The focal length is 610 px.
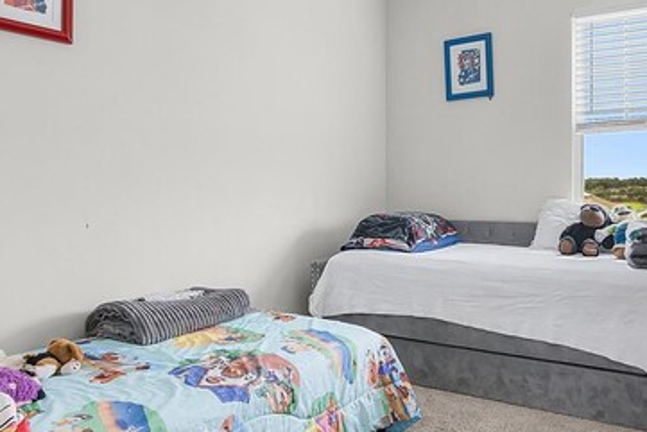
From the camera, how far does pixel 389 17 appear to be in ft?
13.9

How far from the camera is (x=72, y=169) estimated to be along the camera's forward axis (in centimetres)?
248

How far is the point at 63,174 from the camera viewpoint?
2.45m

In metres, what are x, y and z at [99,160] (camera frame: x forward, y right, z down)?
(2.56, -0.89, -0.23)

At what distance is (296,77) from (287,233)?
0.90 metres

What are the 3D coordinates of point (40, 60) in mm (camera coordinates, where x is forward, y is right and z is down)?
(2359, -1040, -586)

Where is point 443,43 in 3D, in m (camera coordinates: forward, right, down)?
(3.99, 0.82, -1.17)

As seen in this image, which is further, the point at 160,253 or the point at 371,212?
the point at 371,212

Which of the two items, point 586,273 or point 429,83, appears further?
point 429,83

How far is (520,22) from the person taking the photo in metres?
3.66

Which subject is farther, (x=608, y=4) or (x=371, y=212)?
(x=371, y=212)

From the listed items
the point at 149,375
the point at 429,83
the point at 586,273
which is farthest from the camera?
the point at 429,83

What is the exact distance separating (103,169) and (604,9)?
9.34 feet

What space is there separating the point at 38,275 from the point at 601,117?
3009 mm

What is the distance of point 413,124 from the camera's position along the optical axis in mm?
4182

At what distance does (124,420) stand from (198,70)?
69.1 inches

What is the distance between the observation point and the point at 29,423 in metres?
1.60

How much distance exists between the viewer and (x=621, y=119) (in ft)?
11.1

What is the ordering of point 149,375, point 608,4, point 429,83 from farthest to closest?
point 429,83 > point 608,4 > point 149,375

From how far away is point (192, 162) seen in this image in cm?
294

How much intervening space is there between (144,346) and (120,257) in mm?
521

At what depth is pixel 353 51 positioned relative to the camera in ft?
13.0

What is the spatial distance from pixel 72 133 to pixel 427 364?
1913 millimetres
